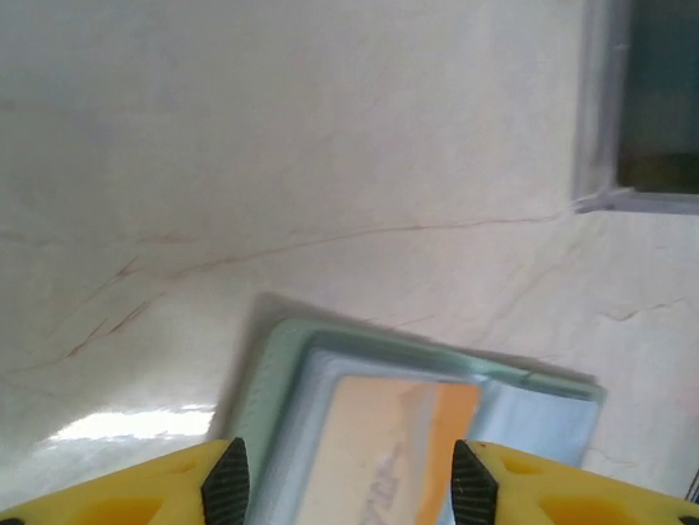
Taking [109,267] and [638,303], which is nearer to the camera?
[109,267]

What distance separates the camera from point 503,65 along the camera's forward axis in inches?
5.67

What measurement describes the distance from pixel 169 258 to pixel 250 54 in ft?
0.15

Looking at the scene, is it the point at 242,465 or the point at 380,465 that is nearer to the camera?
the point at 242,465

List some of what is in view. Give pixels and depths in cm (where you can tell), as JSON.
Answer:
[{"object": "card holder", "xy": [279, 353], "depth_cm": 12.4}, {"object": "clear rack", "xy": [609, 161]}]

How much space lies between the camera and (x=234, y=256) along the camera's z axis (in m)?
0.11

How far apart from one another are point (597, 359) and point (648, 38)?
0.12 metres

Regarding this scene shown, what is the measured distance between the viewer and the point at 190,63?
10.1 centimetres

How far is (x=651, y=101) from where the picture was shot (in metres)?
0.16

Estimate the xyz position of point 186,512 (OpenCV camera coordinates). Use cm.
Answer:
(-2.1, 3.2, 6.3)

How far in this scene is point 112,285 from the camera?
0.10m

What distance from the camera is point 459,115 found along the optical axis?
0.458 feet

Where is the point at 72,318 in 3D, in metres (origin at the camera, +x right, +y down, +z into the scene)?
(-0.055, 0.011, 0.099)

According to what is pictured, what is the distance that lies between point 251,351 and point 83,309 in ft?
0.13

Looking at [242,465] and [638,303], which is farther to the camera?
[638,303]

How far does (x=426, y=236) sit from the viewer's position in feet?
0.47

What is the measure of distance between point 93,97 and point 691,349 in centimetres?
28.0

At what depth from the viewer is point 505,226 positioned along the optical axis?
0.16 meters
